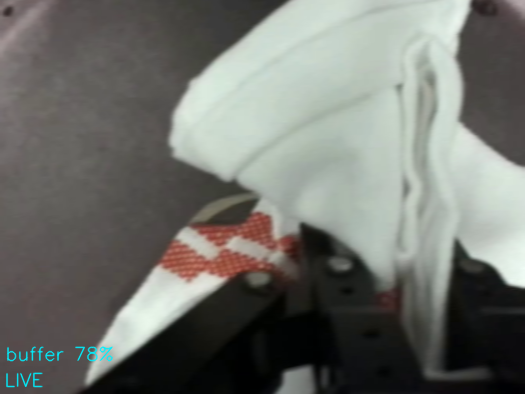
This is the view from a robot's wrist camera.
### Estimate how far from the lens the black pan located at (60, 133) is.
0.180 meters.

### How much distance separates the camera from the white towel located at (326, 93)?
0.134 meters.

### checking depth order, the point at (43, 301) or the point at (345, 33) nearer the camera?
The point at (345, 33).

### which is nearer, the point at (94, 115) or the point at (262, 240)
The point at (262, 240).

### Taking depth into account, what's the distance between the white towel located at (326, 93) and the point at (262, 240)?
0.040 meters.

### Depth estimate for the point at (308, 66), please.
0.135 meters.

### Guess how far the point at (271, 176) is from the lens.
0.139 meters.

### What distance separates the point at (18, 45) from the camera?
0.175 meters.

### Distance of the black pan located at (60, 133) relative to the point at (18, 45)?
0.029 meters.

